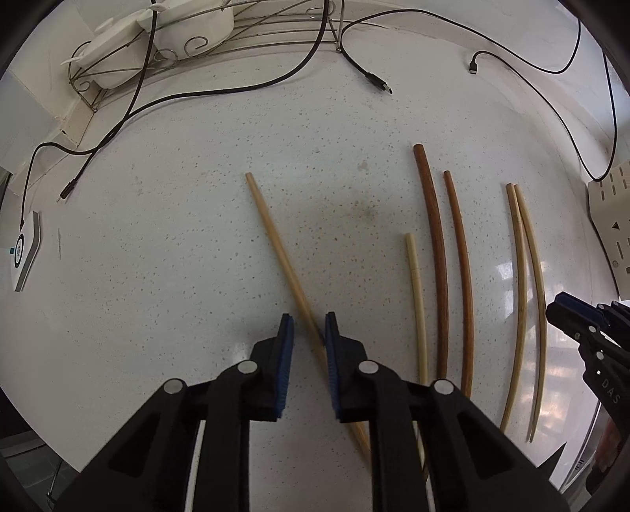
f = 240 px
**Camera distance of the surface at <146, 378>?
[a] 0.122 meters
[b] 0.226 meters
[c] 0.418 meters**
a

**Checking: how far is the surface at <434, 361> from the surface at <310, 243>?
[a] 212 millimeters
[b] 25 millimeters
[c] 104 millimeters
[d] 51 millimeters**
c

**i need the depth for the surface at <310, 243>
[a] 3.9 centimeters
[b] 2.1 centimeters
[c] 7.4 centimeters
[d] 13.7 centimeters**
d

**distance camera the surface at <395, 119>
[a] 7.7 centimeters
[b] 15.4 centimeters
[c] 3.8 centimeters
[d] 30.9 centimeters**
b

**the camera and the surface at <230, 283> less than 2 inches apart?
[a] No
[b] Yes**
a

